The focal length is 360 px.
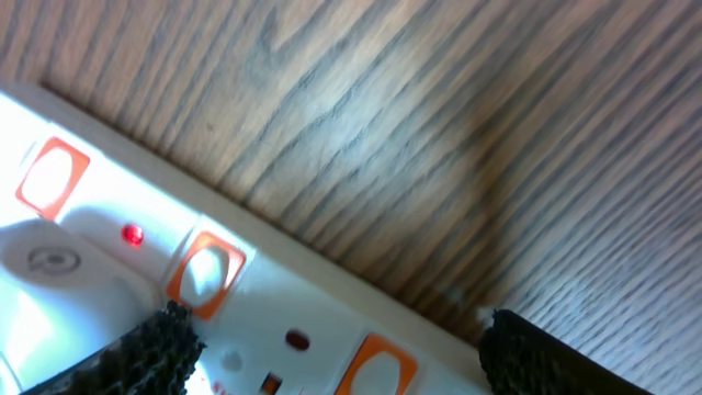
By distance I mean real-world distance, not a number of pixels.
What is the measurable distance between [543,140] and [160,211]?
0.348ft

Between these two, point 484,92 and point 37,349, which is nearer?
point 37,349

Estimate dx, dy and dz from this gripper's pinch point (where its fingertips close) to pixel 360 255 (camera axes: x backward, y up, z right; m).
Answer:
(-0.017, 0.016, 0.004)

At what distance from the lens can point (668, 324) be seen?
3.82 inches

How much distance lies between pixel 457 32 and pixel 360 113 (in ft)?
0.109

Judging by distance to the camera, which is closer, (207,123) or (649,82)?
(649,82)

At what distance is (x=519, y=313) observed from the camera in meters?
0.105

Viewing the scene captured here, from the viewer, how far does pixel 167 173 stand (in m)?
0.110

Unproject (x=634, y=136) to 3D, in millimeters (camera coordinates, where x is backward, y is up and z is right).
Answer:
(-89, 15, 73)

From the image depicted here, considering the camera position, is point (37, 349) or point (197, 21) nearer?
point (37, 349)

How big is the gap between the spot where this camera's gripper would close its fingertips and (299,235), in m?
0.033

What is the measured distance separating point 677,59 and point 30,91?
18.3 centimetres

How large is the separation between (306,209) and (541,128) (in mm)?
70

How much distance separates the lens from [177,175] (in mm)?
112

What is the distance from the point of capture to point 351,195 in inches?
4.26

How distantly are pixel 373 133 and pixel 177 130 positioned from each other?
6.4 cm

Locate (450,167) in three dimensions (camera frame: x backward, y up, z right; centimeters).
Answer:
(-10.0, 0.8, 2.9)

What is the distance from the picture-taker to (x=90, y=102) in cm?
12.0

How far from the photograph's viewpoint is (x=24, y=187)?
10.2 cm

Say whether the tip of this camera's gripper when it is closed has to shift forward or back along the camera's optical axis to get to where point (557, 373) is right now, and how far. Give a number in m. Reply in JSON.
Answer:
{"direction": "back", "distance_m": 0.030}

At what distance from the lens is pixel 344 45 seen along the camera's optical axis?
3.91 inches

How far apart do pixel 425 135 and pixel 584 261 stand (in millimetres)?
56

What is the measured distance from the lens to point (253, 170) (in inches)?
4.45

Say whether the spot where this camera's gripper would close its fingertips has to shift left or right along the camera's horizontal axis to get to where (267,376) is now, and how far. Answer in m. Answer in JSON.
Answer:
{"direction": "left", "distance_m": 0.022}

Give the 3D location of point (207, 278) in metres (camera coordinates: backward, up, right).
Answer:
(-0.096, -0.022, -0.038)
